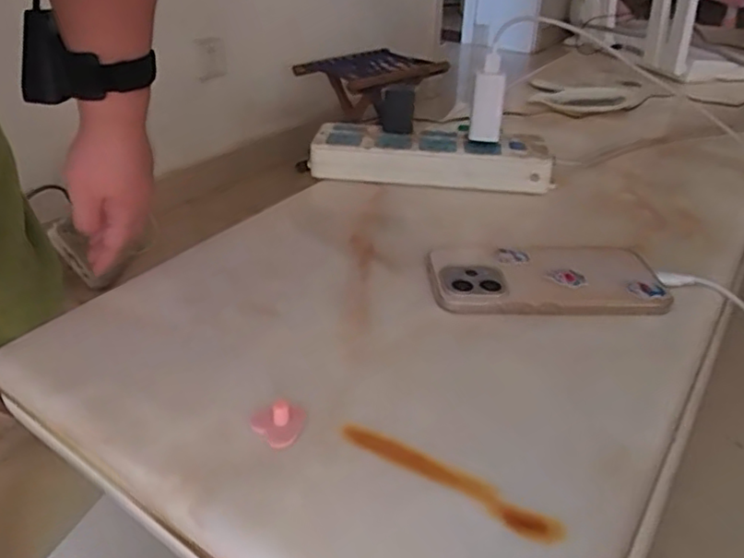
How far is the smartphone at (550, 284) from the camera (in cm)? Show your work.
Opposite edges: (429, 279), (660, 281)
Actual size across the line of sight ~ 16.8 cm
Size in the image = sqrt((660 - 429)**2 + (281 - 279)**2) = 231 px
Focal length ~ 640 px
Distance = focal length * actual size / size in the image = 640 * 16.8 / 231 = 46.5 cm
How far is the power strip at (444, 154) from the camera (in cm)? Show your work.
Opposite edges: (310, 148), (552, 166)
Actual size across the line of sight ~ 24.4 cm
Size in the image = sqrt((552 - 310)**2 + (166 - 148)**2) = 243 px
Distance = focal length * actual size / size in the image = 640 * 24.4 / 243 = 64.3 cm
